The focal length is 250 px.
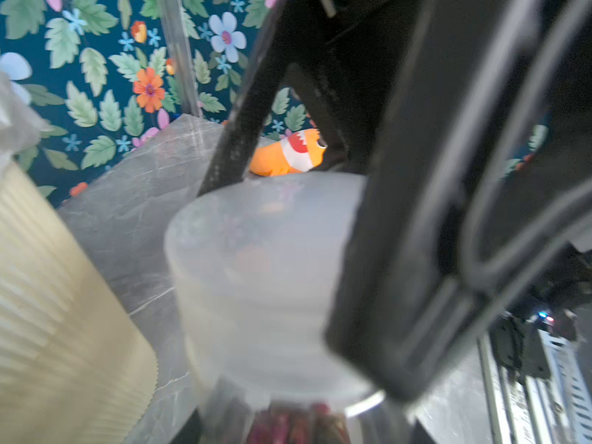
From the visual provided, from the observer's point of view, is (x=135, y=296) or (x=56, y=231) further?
(x=135, y=296)

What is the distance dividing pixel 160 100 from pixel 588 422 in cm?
92.2

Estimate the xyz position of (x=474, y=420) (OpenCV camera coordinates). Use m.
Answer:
(0.226, 0.233, 0.298)

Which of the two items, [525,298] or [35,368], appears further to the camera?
[525,298]

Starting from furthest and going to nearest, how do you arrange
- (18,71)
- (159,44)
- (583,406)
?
(159,44) → (18,71) → (583,406)

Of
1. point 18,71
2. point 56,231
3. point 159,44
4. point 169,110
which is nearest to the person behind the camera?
point 56,231

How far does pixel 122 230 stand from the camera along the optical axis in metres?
0.437

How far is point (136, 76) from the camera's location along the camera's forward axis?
536 mm

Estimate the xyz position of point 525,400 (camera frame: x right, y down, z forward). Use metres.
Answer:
(0.306, 0.222, 0.313)

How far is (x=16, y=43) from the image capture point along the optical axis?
0.360 meters

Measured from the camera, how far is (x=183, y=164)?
22.11 inches

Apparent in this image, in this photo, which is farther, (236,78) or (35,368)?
(236,78)

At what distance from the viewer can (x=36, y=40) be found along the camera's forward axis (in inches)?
14.92

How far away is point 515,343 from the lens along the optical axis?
34.9cm

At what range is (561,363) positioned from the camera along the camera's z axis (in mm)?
343

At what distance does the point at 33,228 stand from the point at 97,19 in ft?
1.636

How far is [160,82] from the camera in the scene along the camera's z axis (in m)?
0.593

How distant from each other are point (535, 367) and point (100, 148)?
814mm

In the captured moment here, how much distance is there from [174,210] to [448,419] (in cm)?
51.7

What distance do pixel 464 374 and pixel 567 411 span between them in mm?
132

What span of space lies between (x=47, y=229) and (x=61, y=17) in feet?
1.494

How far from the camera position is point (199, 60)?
629 millimetres

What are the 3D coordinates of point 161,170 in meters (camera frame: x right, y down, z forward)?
(-0.286, -0.103, 0.544)
